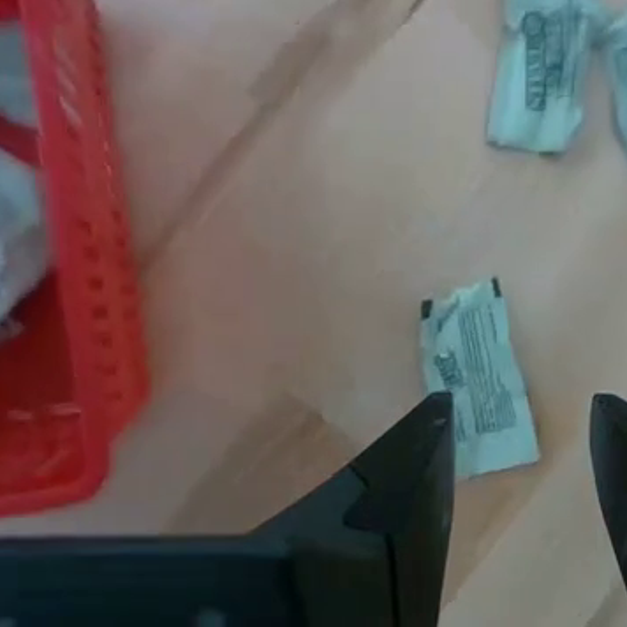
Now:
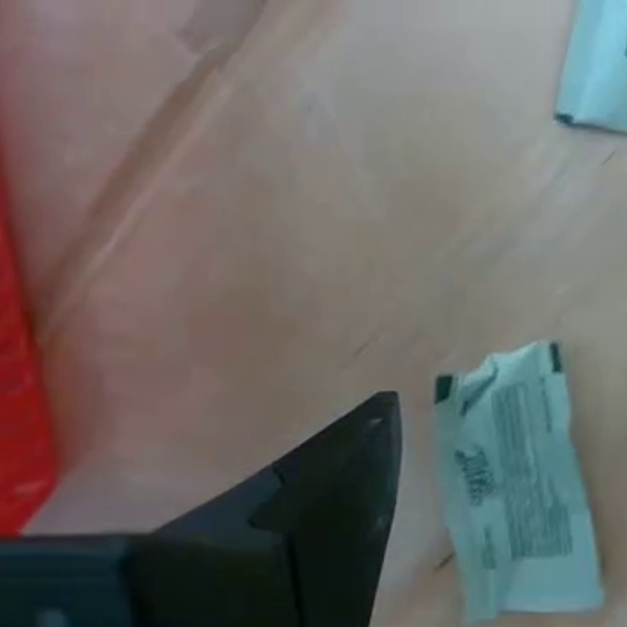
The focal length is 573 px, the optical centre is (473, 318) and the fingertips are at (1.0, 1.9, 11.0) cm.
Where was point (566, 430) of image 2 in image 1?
[507, 339]
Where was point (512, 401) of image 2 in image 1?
[471, 320]
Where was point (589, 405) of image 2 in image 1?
[520, 321]
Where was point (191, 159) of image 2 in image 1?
[256, 165]
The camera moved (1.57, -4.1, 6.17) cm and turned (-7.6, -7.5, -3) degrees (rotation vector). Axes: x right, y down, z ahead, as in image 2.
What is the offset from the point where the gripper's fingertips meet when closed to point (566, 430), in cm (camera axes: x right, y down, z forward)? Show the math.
Same point in image 1: (507, 339)
Lens distortion: small
Without the rotation = (507, 339) rotated by (7.6, 7.5, 3) degrees = (584, 266)
Shift in y = 266 - 430 = -164 px
Pixels from centre = 266 - 318 = -52 px
Depth = (focal length × move down - pixels from centre × move ahead) / shift = (573 × (-4.1) - (-52) × 6.17) / (-164) = (-2349.3 - (-320.84)) / (-164) = -2028.46 / (-164) = 12.4 cm
Right of the camera = (x - centre x) × depth / focal length = (566 - 473) × 12.4 / 573 = 2.0 cm
Down from the camera = (y - centre y) × depth / focal length = (430 - 318) × 12.4 / 573 = 2.4 cm
Offset = (right, down, depth) - fingertips = (2.0, 2.4, 12.4) - (1.0, 1.9, 11.0) = (1.0, 0.5, 1.4) cm
Between the fingers? maybe
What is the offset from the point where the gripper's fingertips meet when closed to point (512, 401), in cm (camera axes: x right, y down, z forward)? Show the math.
Same point in image 1: (471, 320)
Lens distortion: small
Without the rotation = (471, 320) rotated by (7.6, 7.5, 3) degrees = (549, 245)
Shift in y = 245 - 401 = -156 px
Pixels from centre = 245 - 318 = -73 px
Depth = (focal length × move down - pixels from centre × move ahead) / shift = (573 × (-4.1) - (-73) × 6.17) / (-156) = (-2349.3 - (-450.41)) / (-156) = -1898.89 / (-156) = 12.2 cm
Right of the camera = (x - centre x) × depth / focal length = (512 - 473) × 12.2 / 573 = 0.8 cm
Down from the camera = (y - centre y) × depth / focal length = (401 - 318) × 12.2 / 573 = 1.8 cm
Offset = (right, down, depth) - fingertips = (0.8, 1.8, 12.2) - (1.0, 1.9, 11.0) = (-0.2, -0.1, 1.2) cm
Between the fingers? maybe
